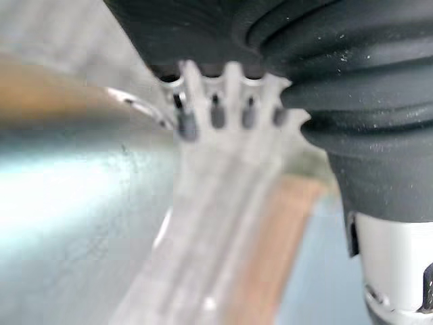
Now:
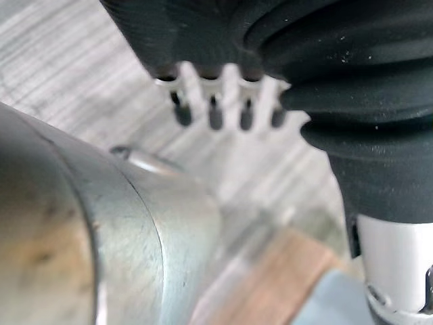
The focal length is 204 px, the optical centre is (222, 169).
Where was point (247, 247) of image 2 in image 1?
[254, 203]
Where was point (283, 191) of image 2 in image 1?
[266, 149]
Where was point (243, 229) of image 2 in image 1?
[245, 191]
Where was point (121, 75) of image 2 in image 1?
hidden
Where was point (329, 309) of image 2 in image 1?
[323, 225]
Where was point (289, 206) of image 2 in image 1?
[275, 158]
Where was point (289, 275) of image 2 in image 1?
[291, 211]
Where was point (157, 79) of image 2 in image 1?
on the gripper
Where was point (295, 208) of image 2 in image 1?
[281, 157]
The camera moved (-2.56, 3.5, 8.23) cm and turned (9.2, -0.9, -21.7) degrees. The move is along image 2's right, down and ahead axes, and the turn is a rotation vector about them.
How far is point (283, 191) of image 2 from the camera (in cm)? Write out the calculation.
Same point in image 1: (266, 149)
Lens distortion: small
Without the rotation = (266, 149) rotated by (-9.2, 0.9, 21.7) degrees = (268, 199)
Disparity in x = 268 − 283 = -15 px
Pixels from centre = 268 − 222 = 46 px
Depth = (focal length × move right − pixels from centre × move ahead) ÷ disparity = (204 × (-2.56) − 46 × 8.23) ÷ (-15) = (-522.24 − 378.58) ÷ (-15) = -900.82 ÷ (-15) = 60.1 cm
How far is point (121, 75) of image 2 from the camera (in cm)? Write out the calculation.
Same point in image 1: hidden, so can't triangulate
Estimated depth ≈ 45.2 cm
